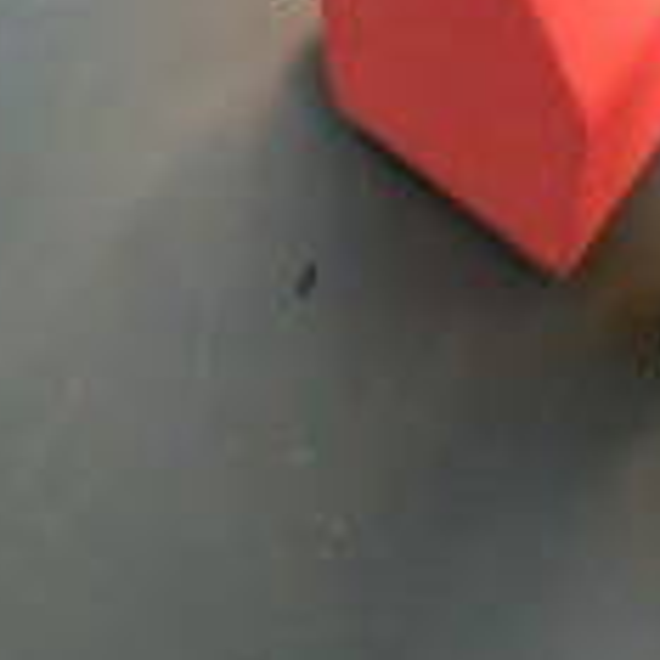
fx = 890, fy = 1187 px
| camera range to point 499,352 | 13.9 centimetres. |
| nearer item, point 561,19 vs point 431,284 | Point 561,19. |
| viewer distance to point 307,53 | 17.4 centimetres. |
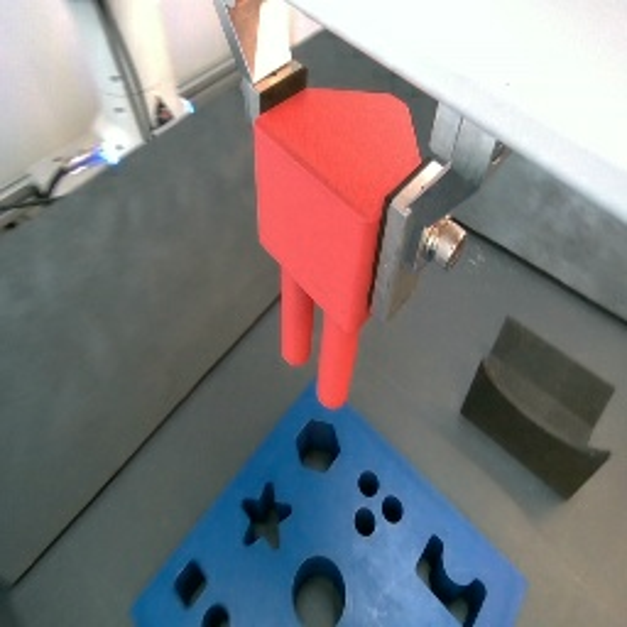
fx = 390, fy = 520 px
| camera range to point 410,566 | 31.4 centimetres. |
| nearer item, point 57,143 vs point 518,339 | Point 518,339. |
| viewer distance to point 82,192 | 39.2 centimetres. |
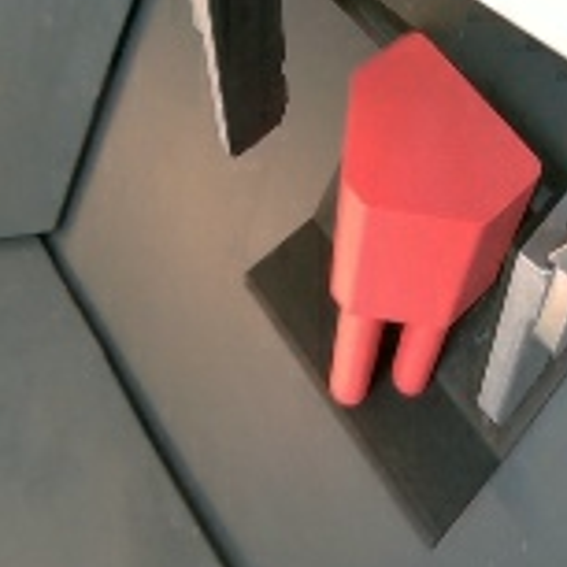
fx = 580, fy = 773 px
| camera range to point 150,546 | 32.3 centimetres. |
| nearer item, point 420,468 vs point 357,142 | Point 357,142. |
| viewer distance to point 116,502 | 33.5 centimetres. |
